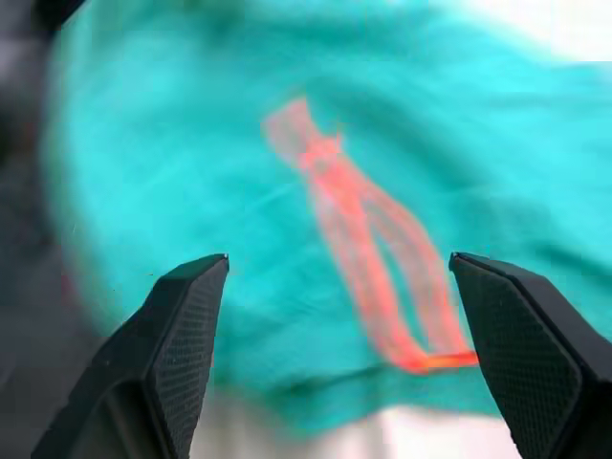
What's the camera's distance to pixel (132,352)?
Approx. 0.062 metres.

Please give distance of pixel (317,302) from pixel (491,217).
Approx. 0.119 metres.

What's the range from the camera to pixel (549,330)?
Approx. 0.065 metres.

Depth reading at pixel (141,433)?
Approx. 0.061 metres.

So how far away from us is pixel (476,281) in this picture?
Approx. 0.091 metres.

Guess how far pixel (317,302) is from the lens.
Approx. 0.169 metres.

